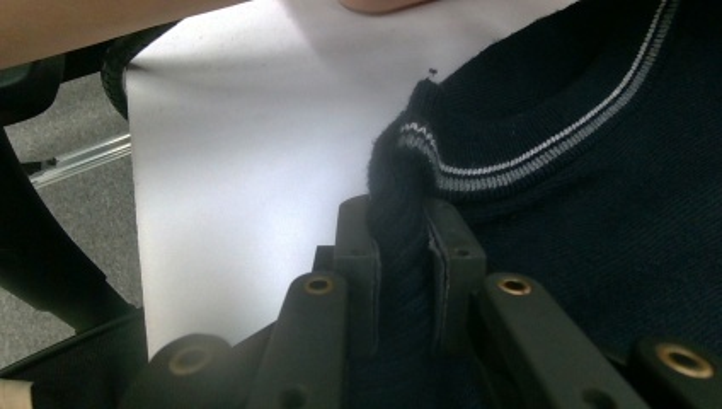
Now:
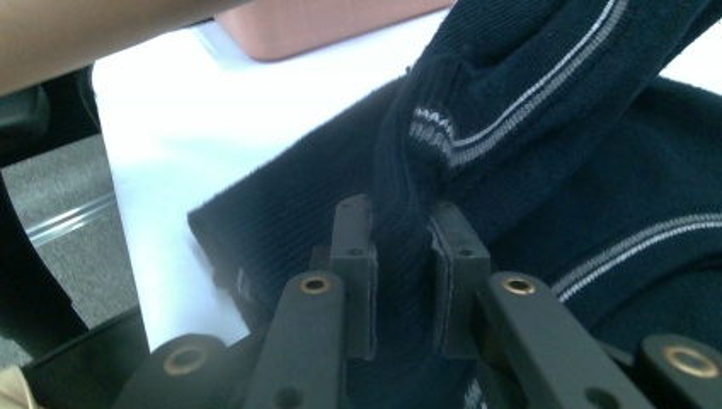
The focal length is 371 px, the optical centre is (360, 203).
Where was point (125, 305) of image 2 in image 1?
hidden
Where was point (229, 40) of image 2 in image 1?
out of view
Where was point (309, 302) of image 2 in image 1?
on the gripper
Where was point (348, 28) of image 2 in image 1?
out of view
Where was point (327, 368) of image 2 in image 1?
on the gripper
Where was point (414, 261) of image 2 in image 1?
moved
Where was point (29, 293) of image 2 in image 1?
[56, 276]
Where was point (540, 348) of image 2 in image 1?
on the gripper
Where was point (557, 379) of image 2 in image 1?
on the gripper
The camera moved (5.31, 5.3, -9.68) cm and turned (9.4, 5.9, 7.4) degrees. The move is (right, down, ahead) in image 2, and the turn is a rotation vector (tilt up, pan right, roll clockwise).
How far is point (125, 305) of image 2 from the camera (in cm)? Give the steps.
In image 1: hidden, so can't triangulate
Depth by eye ~ 95.7 cm
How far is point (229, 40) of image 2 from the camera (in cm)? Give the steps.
In image 1: out of view, so can't triangulate
Depth by eye ~ 37.5 cm
